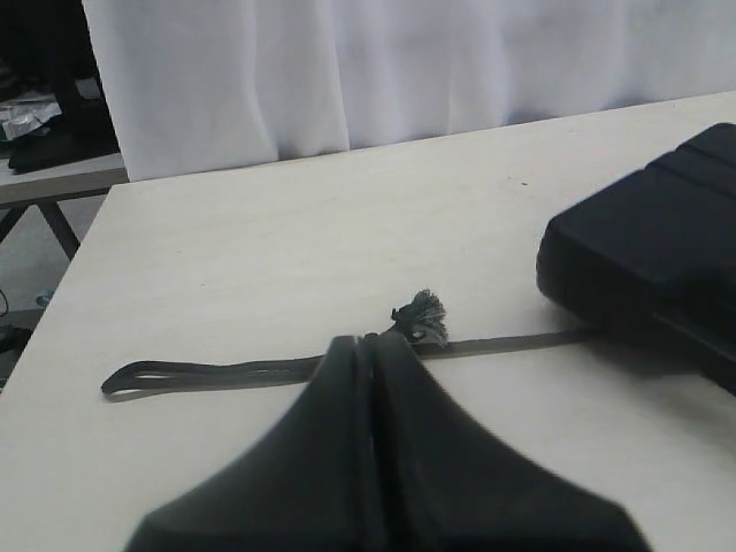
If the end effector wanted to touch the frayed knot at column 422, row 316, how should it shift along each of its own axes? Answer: 0.037 m to the right / 0.106 m down / 0.244 m forward
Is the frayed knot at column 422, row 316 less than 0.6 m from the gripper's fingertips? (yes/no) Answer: yes
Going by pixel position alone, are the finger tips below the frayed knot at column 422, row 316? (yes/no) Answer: yes
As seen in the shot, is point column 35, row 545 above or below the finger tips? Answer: below
